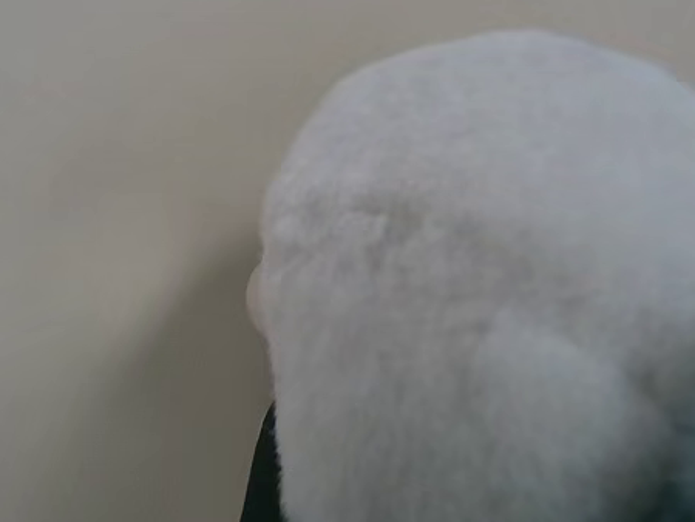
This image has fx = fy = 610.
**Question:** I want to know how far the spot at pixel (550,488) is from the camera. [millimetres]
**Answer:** ~69 millimetres

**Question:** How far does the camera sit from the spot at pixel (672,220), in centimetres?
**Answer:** ~7.6 centimetres

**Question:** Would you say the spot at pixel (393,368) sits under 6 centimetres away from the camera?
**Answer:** no

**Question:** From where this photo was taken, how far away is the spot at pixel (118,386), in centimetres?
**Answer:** ~13.3 centimetres

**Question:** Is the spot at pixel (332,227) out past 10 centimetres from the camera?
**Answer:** no

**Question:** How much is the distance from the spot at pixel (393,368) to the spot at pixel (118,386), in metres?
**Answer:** ~0.078 metres

